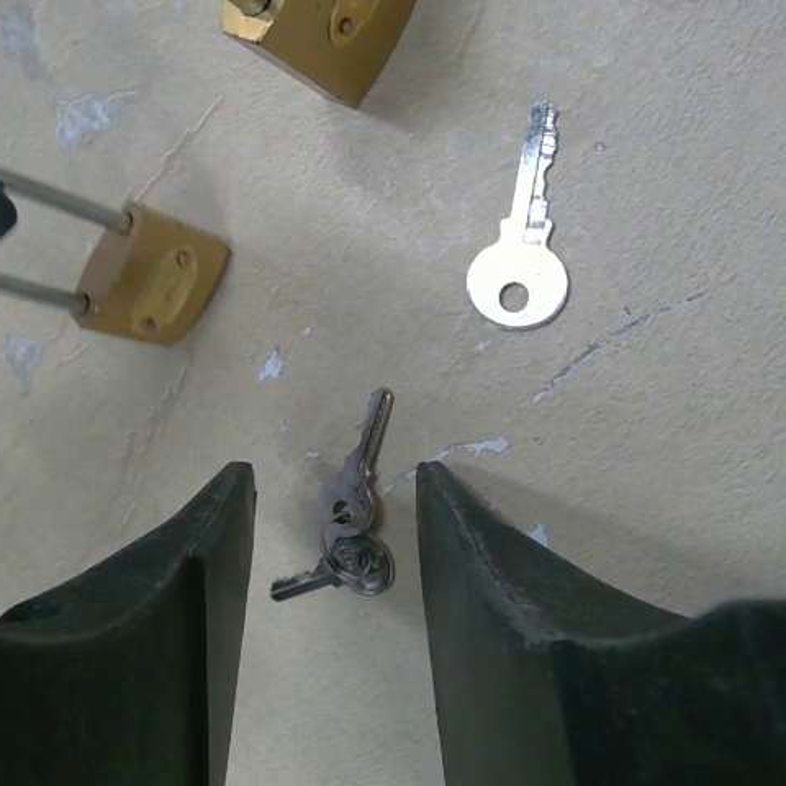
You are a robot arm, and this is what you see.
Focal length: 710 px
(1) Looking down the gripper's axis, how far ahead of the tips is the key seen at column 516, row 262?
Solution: 2.9 cm
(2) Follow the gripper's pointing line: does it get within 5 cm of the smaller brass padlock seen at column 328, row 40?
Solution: Nope
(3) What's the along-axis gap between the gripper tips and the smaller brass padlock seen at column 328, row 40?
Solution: 5.4 cm
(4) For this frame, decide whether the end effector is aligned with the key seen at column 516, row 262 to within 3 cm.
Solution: Nope
